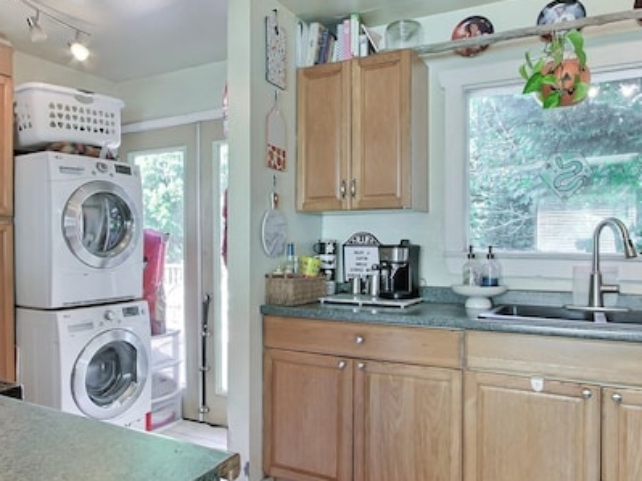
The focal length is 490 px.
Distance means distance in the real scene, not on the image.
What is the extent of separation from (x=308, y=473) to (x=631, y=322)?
161cm

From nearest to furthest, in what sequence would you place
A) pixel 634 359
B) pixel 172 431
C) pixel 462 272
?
1. pixel 634 359
2. pixel 462 272
3. pixel 172 431

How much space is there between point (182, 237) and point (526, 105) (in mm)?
2359

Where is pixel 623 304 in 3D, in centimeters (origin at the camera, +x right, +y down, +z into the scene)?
(135, 29, 221)

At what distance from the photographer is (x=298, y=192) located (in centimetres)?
267

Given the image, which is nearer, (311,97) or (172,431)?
(311,97)

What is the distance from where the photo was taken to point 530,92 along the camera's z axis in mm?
2238

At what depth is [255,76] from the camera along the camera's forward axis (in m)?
2.36

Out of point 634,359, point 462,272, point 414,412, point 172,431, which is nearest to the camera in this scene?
point 634,359

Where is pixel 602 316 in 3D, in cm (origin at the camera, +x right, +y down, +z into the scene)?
(121, 33, 213)

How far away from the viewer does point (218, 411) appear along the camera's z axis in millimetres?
3349

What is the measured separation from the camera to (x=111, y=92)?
147 inches

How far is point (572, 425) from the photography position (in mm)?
1808

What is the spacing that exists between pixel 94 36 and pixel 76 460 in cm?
287

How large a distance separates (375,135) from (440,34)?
71 cm

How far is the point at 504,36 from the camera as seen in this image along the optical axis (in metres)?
2.31

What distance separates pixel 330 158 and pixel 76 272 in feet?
4.90

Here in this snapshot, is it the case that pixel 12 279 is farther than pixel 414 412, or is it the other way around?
pixel 12 279

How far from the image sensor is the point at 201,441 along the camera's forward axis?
308cm

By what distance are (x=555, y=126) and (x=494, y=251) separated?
2.24 feet

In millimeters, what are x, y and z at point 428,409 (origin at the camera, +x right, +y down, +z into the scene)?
(445, 700, 2041)

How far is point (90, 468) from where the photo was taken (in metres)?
0.67

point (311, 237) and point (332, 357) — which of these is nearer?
point (332, 357)
